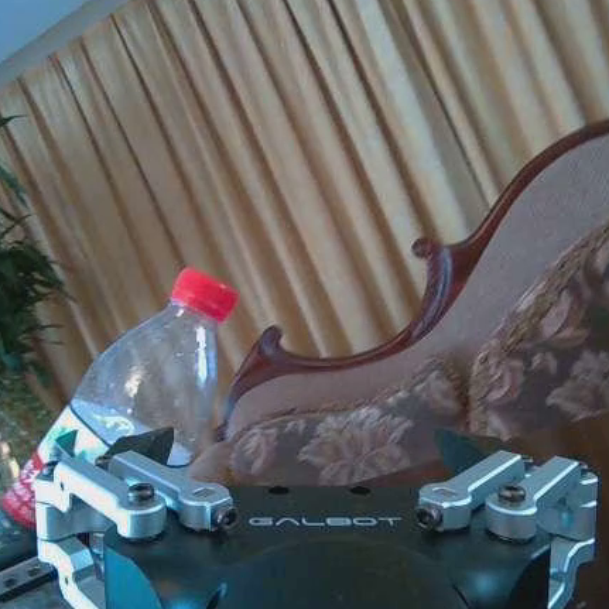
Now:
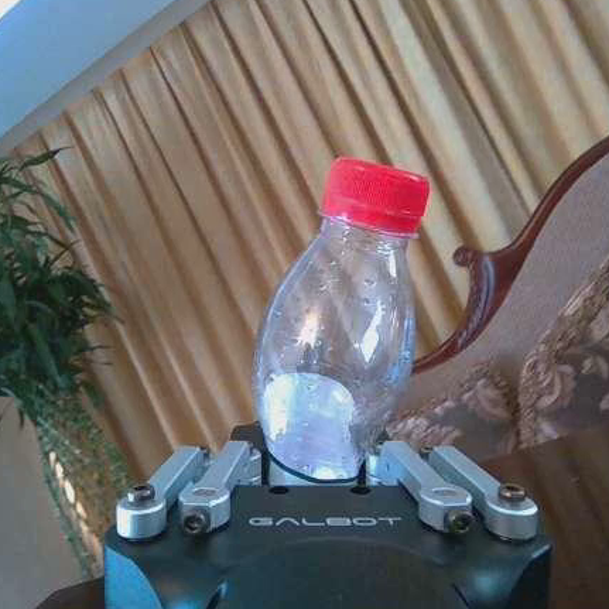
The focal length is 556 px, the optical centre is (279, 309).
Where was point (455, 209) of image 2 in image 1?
[417, 200]
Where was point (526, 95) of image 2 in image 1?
[491, 89]
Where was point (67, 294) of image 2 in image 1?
[16, 270]
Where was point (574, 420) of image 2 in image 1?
[522, 414]
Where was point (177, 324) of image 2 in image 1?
[132, 304]
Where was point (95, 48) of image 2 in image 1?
[52, 12]
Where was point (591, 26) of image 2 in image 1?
[556, 24]
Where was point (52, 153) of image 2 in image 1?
[5, 120]
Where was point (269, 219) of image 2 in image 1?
[230, 201]
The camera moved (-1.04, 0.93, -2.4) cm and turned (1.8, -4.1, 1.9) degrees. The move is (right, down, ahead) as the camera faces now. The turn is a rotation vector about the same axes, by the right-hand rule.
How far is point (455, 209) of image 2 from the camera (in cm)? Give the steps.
In image 1: (417, 200)
Lens distortion: small
With the camera's turn undone = (417, 200) rotated by (-1.8, 4.1, -1.9) degrees = (456, 211)
Disparity in y = 211 - 209 = 2 px, too small to triangulate
Depth by eye ≈ 210.6 cm
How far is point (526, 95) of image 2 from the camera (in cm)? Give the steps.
In image 1: (491, 89)
Lens distortion: small
With the camera's turn undone = (491, 89) rotated by (-1.8, 4.1, -1.9) degrees = (528, 95)
Disparity in x = 528 - 526 = 2 px, too small to triangulate
Depth by eye ≈ 202.9 cm
